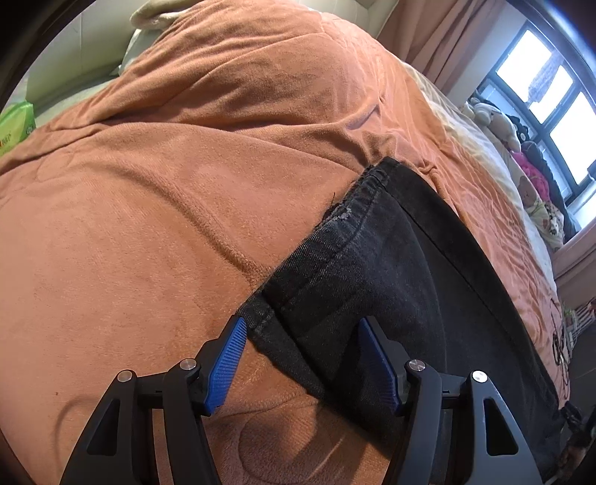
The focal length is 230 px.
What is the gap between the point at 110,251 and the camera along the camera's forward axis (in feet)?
0.372

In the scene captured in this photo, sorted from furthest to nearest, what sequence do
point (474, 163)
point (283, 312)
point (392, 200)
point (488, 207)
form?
1. point (474, 163)
2. point (488, 207)
3. point (392, 200)
4. point (283, 312)

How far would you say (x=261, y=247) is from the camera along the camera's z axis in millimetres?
151

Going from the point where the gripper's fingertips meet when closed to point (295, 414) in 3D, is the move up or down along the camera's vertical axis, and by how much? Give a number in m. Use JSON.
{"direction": "down", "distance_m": 0.055}

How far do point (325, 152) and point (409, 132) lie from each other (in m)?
0.278

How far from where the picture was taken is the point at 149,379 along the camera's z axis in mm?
66

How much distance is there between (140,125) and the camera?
14.9 cm

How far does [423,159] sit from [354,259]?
0.277 m

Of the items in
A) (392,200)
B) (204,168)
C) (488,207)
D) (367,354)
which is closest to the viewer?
(367,354)

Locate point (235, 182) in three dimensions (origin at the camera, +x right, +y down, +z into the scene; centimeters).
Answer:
(-5.1, -6.0, 17.1)

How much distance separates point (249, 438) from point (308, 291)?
3.64 inches

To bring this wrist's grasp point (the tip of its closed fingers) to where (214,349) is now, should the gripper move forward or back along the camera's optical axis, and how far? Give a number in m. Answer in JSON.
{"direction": "back", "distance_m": 0.044}

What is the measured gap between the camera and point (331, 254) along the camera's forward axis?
134mm

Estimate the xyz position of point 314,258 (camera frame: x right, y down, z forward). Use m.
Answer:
(0.009, 0.000, 0.132)

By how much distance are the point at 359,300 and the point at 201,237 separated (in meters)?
0.109

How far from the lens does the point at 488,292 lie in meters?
0.205

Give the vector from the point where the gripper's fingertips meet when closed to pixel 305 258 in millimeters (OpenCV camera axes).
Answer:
(4, -34, 1)

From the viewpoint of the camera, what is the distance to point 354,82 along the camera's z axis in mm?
225

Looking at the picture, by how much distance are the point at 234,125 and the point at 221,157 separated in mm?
60

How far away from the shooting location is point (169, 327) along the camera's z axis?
0.108m

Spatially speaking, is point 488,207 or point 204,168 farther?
point 488,207

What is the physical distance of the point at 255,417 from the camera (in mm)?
103

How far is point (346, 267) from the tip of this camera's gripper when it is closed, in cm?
4.1

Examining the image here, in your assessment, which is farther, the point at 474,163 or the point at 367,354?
the point at 474,163

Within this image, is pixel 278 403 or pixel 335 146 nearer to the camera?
pixel 278 403

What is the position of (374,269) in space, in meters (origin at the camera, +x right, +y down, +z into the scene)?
(0.049, 0.008, 0.143)

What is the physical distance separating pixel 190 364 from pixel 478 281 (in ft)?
0.932
